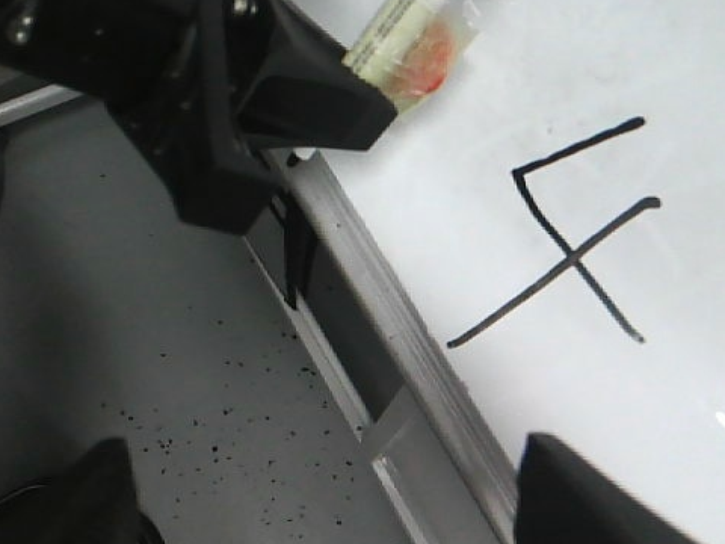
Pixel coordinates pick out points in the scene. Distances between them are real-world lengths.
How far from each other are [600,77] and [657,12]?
25 mm

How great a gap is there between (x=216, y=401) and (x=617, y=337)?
0.947 metres

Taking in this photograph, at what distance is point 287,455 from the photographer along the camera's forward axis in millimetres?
1110

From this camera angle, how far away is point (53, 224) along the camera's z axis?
1.214 meters

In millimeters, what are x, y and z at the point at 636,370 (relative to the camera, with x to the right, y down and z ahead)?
(92, 33, 252)

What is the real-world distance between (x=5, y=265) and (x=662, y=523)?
4.114 feet

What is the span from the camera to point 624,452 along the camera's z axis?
255mm

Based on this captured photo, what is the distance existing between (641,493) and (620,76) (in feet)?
0.458

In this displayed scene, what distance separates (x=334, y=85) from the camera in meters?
0.240

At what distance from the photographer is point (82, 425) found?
1102mm

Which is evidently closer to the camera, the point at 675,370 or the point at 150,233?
the point at 675,370

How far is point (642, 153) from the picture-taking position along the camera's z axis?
9.84 inches

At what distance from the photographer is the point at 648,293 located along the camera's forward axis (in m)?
0.250

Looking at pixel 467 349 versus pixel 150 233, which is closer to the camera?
pixel 467 349

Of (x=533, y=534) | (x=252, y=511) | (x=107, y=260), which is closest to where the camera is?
(x=533, y=534)

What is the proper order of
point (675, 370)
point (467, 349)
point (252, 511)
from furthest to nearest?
point (252, 511) → point (467, 349) → point (675, 370)

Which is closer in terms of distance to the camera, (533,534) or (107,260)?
(533,534)

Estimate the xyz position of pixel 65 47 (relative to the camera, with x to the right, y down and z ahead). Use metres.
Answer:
(-0.077, -0.058, 0.192)

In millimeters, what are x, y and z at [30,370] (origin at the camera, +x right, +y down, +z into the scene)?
(-512, 153, 1125)

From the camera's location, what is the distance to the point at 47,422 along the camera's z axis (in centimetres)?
109.9

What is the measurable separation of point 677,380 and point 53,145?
4.022 ft

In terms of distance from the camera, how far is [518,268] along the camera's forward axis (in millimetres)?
272

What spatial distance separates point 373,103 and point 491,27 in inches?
2.25
